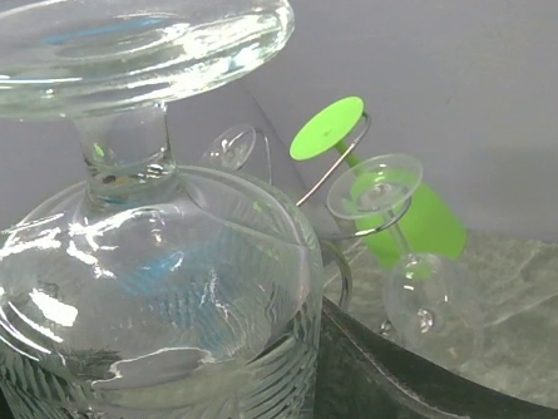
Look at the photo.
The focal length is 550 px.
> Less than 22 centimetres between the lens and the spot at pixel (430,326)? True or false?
false
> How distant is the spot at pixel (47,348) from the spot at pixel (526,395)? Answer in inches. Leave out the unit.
24.2
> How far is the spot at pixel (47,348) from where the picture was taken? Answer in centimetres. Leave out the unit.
8.8
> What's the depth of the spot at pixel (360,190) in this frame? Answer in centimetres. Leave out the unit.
41.6
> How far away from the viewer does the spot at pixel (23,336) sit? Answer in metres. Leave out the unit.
0.091
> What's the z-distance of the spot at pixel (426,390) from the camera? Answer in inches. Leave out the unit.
3.2
